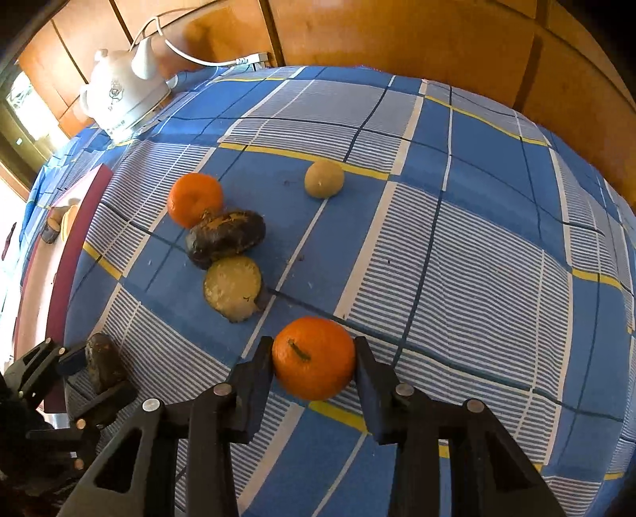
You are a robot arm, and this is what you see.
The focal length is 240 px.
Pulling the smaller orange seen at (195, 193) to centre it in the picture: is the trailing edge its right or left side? left
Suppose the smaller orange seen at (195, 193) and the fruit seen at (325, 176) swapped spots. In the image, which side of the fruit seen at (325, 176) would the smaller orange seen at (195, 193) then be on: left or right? right
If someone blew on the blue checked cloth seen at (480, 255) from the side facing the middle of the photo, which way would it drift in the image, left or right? right
